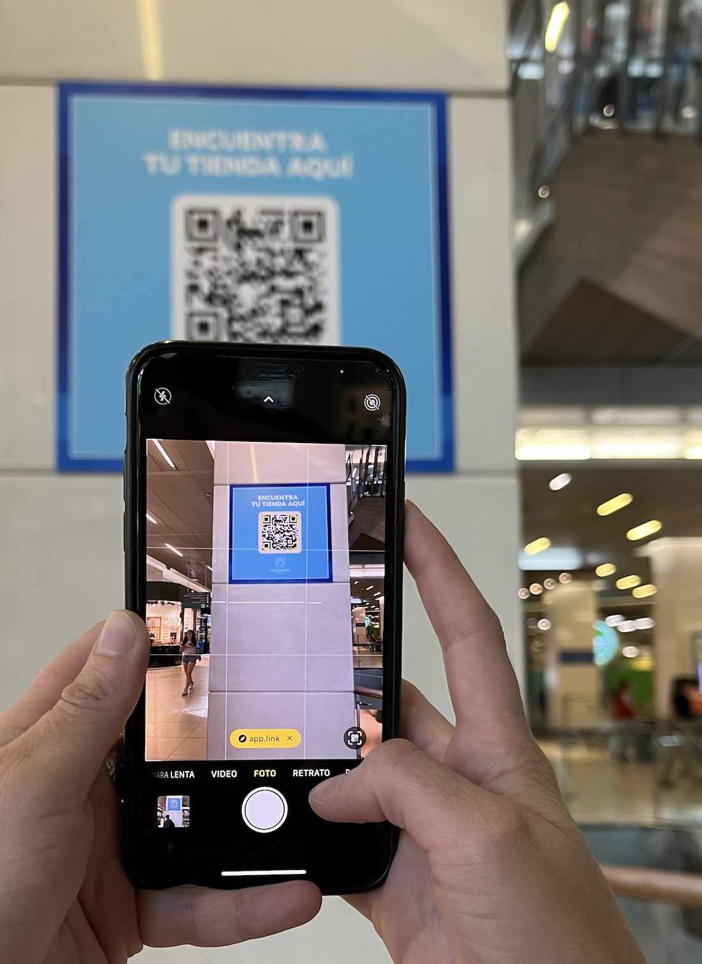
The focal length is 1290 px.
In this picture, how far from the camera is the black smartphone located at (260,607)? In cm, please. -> 35.2 centimetres
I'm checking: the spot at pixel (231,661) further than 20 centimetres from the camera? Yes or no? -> Yes
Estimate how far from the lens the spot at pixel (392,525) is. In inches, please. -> 14.1 inches
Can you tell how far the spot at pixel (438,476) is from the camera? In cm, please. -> 49.8 centimetres
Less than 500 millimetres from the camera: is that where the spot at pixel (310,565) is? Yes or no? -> Yes
